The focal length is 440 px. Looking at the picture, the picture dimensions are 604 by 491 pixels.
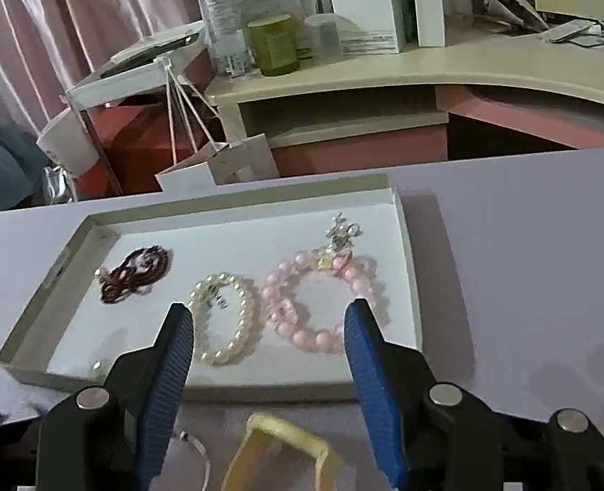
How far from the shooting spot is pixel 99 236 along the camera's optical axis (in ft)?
1.331

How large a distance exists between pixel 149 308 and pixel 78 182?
685mm

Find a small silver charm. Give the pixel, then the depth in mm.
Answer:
[342,232], 347 mm

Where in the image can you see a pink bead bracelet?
(321, 303)

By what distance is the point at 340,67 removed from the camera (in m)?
0.687

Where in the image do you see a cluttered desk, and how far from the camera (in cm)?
(520, 68), 56.6 cm

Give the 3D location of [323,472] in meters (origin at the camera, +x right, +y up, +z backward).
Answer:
(0.011, -0.103, -0.179)

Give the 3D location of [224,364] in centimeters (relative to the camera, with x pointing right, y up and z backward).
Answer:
(-4.8, -7.7, -27.2)

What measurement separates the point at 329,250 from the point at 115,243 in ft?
0.705

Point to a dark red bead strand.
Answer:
(136, 275)

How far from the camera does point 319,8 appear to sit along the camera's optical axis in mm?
692

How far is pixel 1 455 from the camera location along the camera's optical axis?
6.1cm

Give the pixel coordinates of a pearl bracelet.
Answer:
[228, 317]

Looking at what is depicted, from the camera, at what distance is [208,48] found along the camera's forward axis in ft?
2.401

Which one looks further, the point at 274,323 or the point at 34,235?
the point at 34,235

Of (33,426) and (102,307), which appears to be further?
(102,307)

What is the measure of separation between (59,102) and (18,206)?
329 mm

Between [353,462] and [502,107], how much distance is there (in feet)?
1.891

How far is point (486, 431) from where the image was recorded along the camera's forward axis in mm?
70

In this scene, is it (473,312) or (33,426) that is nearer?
(33,426)

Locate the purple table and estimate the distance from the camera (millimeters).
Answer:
(591, 282), 252 millimeters

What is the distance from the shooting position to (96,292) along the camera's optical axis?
0.352 metres

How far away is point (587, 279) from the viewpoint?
0.835 feet
